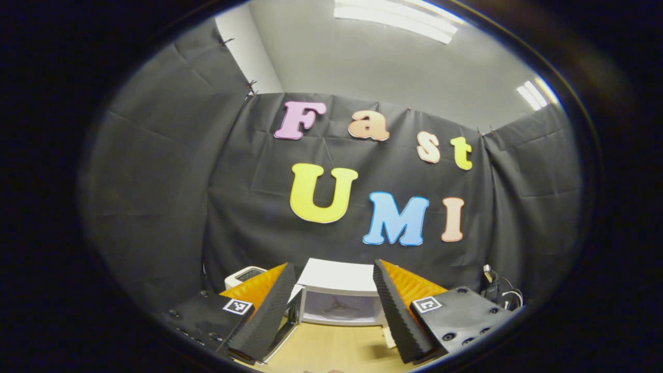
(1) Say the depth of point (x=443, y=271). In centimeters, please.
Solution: Depth: 73 centimeters.
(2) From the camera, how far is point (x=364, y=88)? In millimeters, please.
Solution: About 1909 millimeters from the camera.
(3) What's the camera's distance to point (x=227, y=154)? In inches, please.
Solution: About 33 inches.
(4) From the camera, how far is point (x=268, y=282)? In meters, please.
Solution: That's 0.11 meters.
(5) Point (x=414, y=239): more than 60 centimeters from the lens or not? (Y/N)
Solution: Y
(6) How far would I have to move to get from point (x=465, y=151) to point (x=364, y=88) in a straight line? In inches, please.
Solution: It comes to 70 inches.
